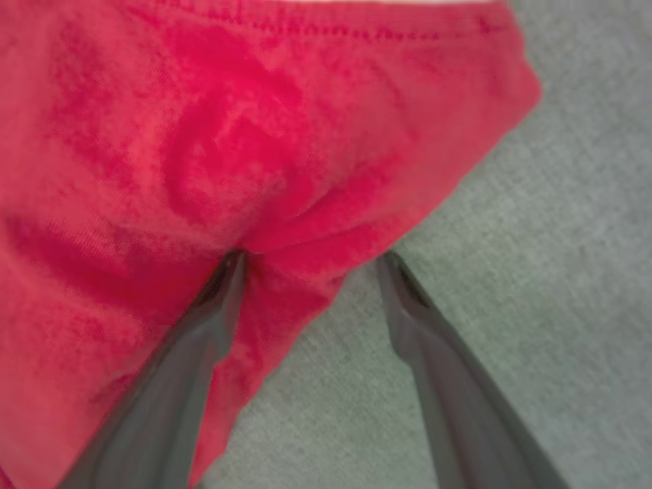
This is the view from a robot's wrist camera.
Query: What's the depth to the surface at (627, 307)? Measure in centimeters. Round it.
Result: 9
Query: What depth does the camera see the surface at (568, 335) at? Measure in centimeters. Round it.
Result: 10
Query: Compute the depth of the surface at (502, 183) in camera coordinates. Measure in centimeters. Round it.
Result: 8
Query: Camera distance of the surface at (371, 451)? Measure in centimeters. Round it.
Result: 11
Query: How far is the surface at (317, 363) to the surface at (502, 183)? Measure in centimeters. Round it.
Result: 7
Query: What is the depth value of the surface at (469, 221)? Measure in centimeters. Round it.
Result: 9
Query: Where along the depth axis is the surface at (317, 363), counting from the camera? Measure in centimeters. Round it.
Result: 10
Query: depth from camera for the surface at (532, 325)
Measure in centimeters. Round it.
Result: 10
